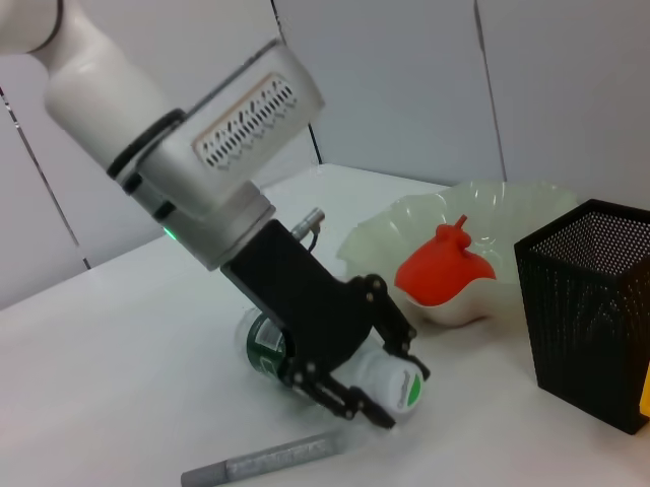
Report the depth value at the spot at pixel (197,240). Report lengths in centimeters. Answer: That's 35.8 cm.
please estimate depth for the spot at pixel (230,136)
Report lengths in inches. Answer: I'd say 12.6 in.
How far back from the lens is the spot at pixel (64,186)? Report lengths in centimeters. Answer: 84.9 cm, roughly.
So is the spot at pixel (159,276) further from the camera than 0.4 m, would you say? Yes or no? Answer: Yes
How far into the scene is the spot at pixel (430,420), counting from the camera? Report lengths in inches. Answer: 16.4 in from the camera.
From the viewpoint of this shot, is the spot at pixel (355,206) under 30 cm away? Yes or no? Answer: No
